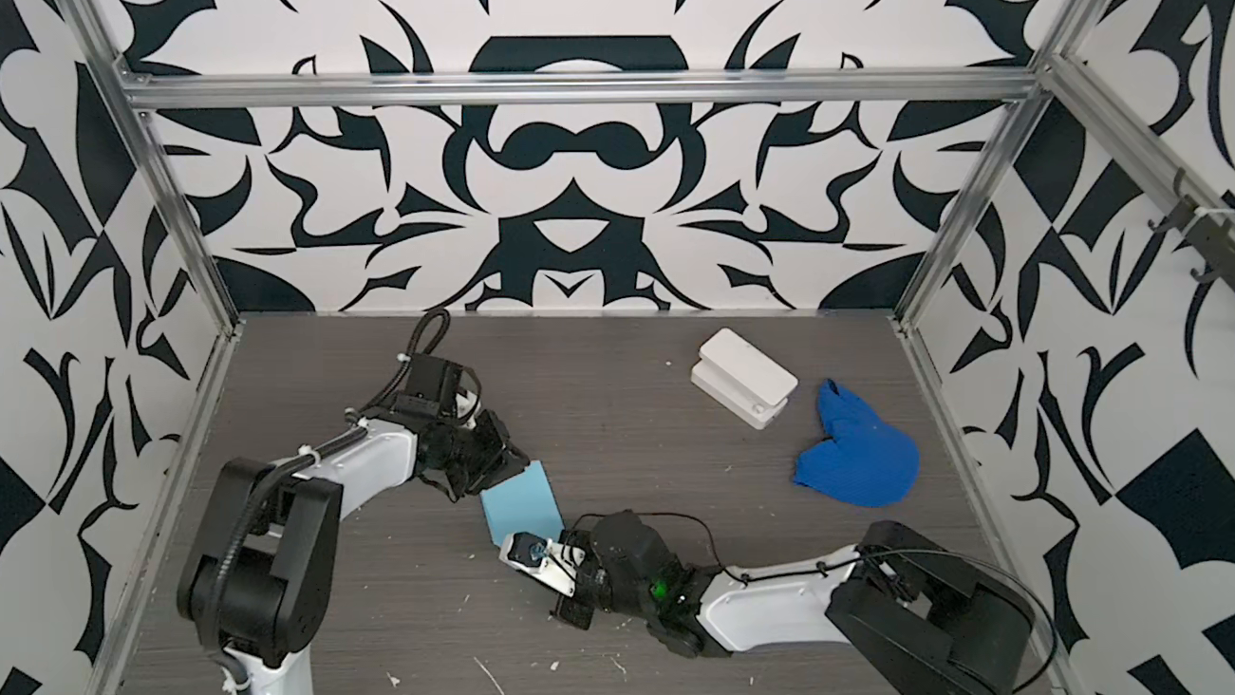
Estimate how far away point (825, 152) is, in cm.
106.0
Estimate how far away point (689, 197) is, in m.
1.12
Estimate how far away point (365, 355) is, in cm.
123.9
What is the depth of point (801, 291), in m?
1.26
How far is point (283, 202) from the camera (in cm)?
110.6
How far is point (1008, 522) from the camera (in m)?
1.04
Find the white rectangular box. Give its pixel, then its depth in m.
(745, 381), 1.071 m
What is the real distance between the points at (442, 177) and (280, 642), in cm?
76.4
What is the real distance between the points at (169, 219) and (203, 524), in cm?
74.2
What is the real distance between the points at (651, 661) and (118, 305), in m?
0.84
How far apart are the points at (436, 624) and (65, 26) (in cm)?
85.7
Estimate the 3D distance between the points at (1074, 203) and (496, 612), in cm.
89.6
